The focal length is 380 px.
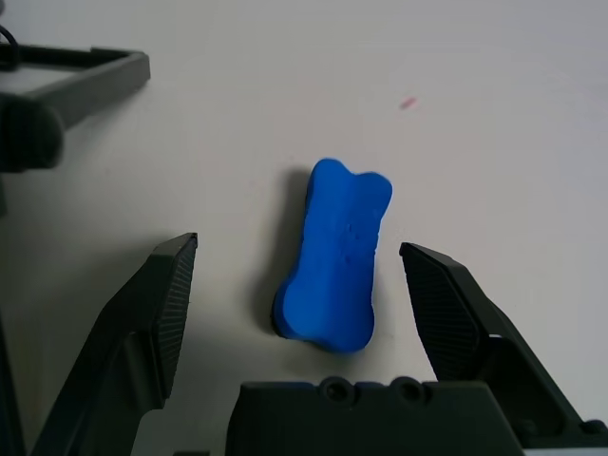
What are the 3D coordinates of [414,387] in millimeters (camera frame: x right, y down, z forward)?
(20, 28, 65)

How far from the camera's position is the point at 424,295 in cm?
11.6

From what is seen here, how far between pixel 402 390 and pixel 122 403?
0.05 metres

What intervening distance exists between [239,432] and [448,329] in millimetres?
65

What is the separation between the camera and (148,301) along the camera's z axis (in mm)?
83

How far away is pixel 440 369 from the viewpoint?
0.10 metres

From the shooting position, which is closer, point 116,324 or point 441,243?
point 116,324

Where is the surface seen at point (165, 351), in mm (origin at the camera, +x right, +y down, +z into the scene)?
(-30, 28, 85)

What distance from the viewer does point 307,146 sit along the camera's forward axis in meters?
0.16

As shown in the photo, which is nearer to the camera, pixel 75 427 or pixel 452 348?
pixel 75 427

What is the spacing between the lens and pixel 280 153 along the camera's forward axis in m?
0.16

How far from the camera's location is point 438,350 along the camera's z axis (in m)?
0.11

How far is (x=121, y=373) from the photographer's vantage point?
0.07 m

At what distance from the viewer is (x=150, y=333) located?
77mm

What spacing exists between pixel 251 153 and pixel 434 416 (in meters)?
0.12

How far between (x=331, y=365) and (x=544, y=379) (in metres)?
0.08

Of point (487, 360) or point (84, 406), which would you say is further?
point (487, 360)

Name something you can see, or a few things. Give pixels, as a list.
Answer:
- eraser [339,248]
